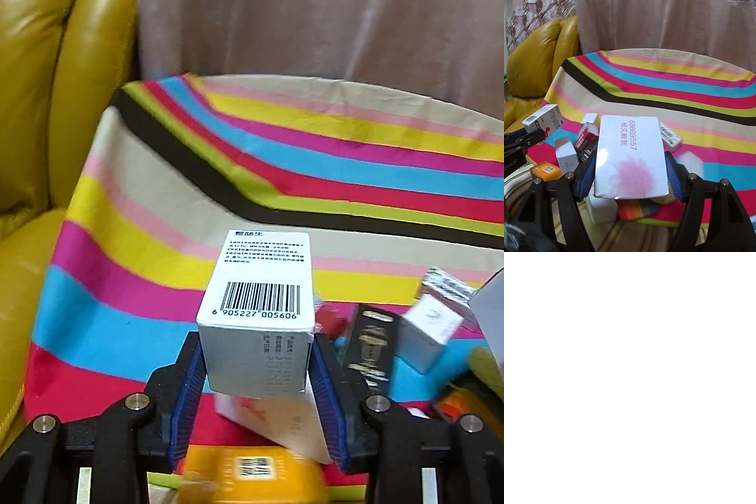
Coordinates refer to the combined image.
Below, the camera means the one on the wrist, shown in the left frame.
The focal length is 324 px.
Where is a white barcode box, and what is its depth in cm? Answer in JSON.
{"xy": [259, 318], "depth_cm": 10.2}
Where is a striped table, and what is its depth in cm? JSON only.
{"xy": [366, 165], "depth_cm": 53.8}
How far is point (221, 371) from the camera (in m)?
0.113
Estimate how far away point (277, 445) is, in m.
0.165
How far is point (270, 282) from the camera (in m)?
0.117
